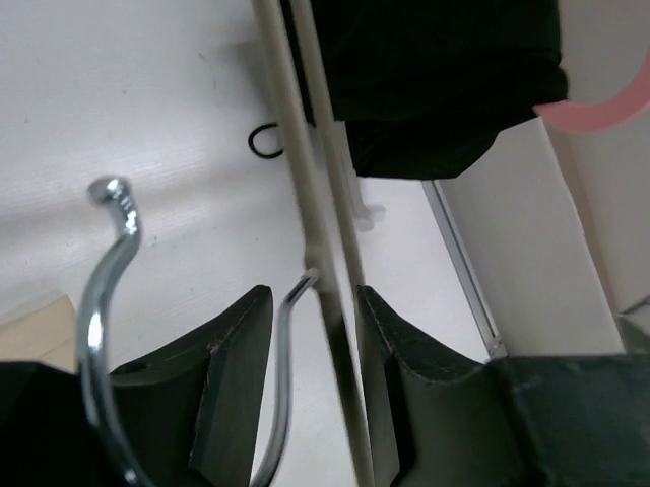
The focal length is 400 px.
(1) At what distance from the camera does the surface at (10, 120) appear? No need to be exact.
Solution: approx. 32 centimeters
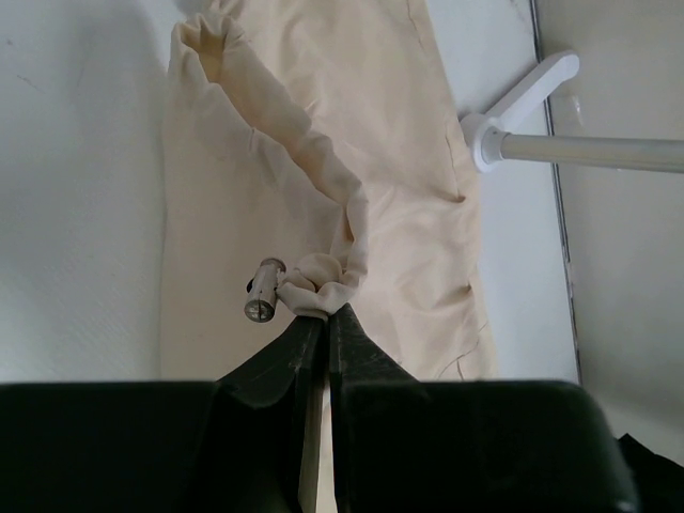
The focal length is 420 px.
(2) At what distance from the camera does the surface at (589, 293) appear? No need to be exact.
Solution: approx. 70 centimeters
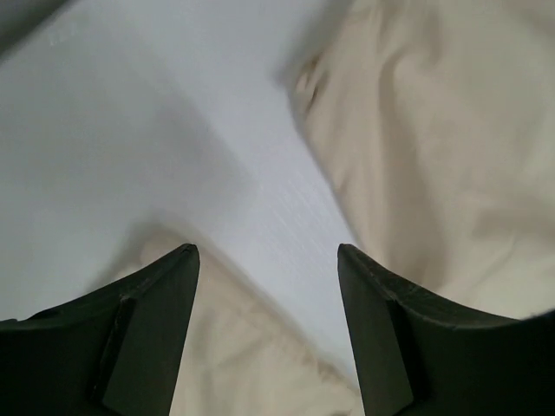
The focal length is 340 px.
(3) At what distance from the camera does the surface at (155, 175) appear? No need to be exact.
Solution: approx. 22 centimeters
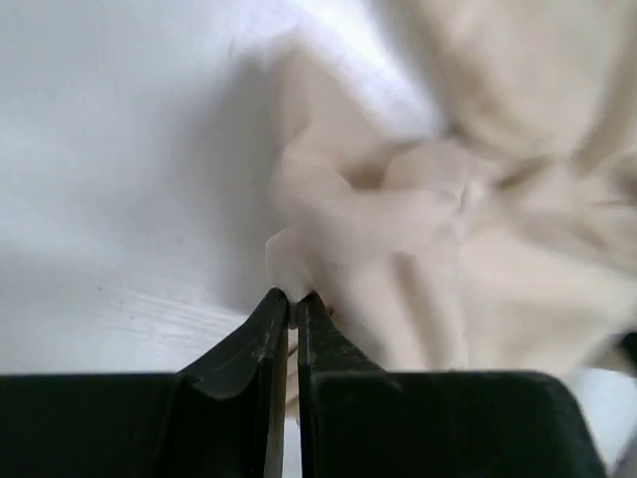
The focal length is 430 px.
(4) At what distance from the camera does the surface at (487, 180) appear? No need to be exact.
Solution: approx. 31 centimeters
